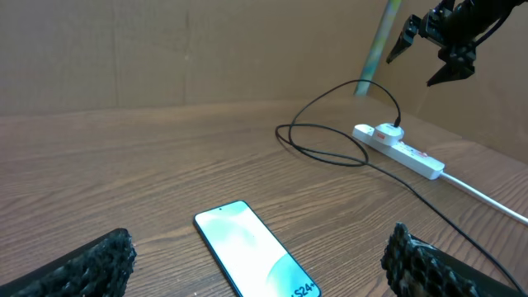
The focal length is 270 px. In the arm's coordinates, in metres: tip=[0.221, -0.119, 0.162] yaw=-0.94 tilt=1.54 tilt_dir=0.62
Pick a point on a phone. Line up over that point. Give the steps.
Phone: at (252, 251)
Going straight down, the gripper lands: below the image
Offset right in the image ≈ 0.019 m
Offset up in the image ≈ 0.142 m
Image right, in the arm's axes = (cos(yaw), sin(yaw)) = (cos(-0.94), sin(-0.94)) = (0.590, -0.808)
Image up, in the arm's axes = (-sin(yaw), cos(yaw)) = (0.808, 0.590)
Move = offset right · image right + offset up · image up = 0.019 · (0.590, -0.808) + 0.142 · (0.808, 0.590) = (0.126, 0.068) m
Target = tip + move = (0.221, -0.119) + (0.126, 0.068) = (0.347, -0.051) m
Length of the move = √(0.126² + 0.068²) = 0.143 m
Lined up before the move (within 0.02 m)? 0.143 ≥ 0.02, so no
